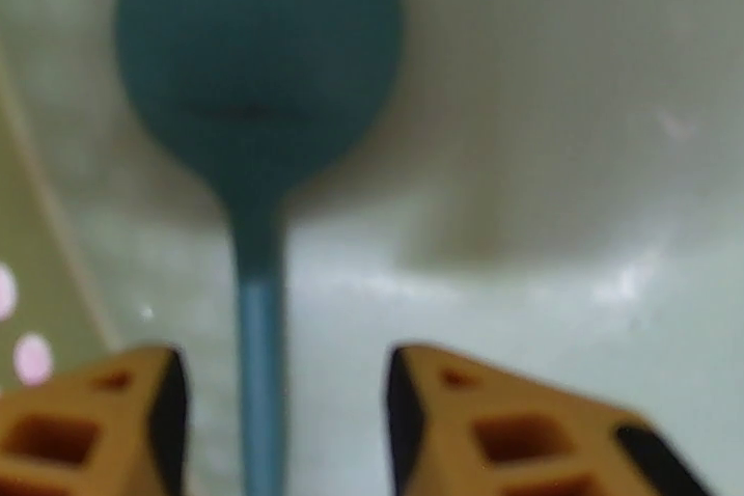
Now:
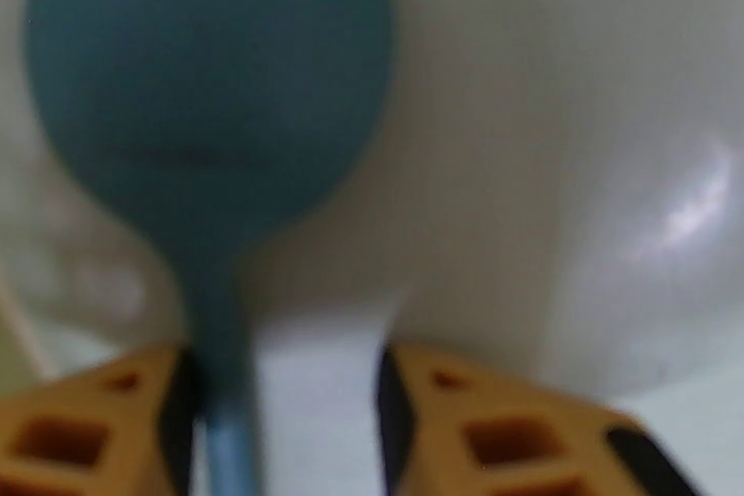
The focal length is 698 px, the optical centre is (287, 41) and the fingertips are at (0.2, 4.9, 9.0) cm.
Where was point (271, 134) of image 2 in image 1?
[311, 102]
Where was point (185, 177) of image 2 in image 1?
[242, 136]
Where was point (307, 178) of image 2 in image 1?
[339, 138]
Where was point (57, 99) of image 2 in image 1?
[139, 70]
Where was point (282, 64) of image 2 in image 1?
[320, 48]
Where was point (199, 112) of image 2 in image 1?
[255, 84]
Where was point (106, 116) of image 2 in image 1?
[180, 88]
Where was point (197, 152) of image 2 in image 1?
[252, 115]
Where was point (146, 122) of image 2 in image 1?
[213, 92]
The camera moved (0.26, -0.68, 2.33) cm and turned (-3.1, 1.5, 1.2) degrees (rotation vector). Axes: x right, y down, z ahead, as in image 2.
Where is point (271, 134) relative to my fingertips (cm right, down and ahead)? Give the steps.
In image 1: (311, 102)
Lens distortion: small
Without the rotation = (311, 102) rotated by (3.1, -1.5, -1.2) degrees = (294, 64)
Disparity in y = 64 - 134 = -70 px
Pixels from centre = 64 - 41 = 23 px
Depth = (focal length * move down - pixels from centre * move ahead) / disparity = (698 * (-0.68) - 23 * 2.33) / (-70) = (-474.64 - 53.59) / (-70) = -528.23 / (-70) = 7.5 cm
Right of the camera = (x - centre x) * depth / focal length = (271 - 287) * 7.5 / 698 = -0.2 cm
Down from the camera = (y - centre y) * depth / focal length = (134 - 41) * 7.5 / 698 = 1.0 cm
From the fingertips = (right, down, depth) - fingertips = (-0.2, 1.0, 7.5) - (0.2, 4.9, 9.0) = (-0.4, -3.9, -1.5) cm
Is that point where the fingertips would close? no
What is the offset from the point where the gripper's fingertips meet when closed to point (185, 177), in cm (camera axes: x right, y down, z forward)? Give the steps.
In image 1: (242, 136)
Lens distortion: small
Without the rotation = (242, 136) rotated by (3.1, -1.5, -1.2) degrees = (226, 99)
Disparity in y = 99 - 177 = -78 px
Pixels from centre = 99 - 41 = 58 px
Depth = (focal length * move down - pixels from centre * move ahead) / disparity = (698 * (-0.68) - 58 * 2.33) / (-78) = (-474.64 - 135.14) / (-78) = -609.78 / (-78) = 7.8 cm
Right of the camera = (x - centre x) * depth / focal length = (185 - 287) * 7.8 / 698 = -1.1 cm
Down from the camera = (y - centre y) * depth / focal length = (177 - 41) * 7.8 / 698 = 1.5 cm
From the fingertips = (right, down, depth) - fingertips = (-1.1, 1.5, 7.8) - (0.2, 4.9, 9.0) = (-1.3, -3.4, -1.2) cm
Is that point where the fingertips would close? no
